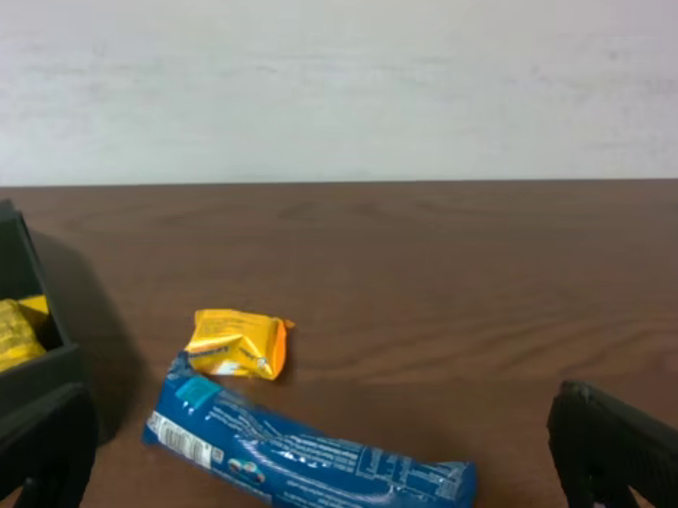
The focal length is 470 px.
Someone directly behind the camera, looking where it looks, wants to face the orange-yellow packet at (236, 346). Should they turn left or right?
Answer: left
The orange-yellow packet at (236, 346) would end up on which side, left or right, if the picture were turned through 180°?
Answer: right
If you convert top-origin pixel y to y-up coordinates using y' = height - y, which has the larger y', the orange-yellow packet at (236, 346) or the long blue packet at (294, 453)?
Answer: the orange-yellow packet
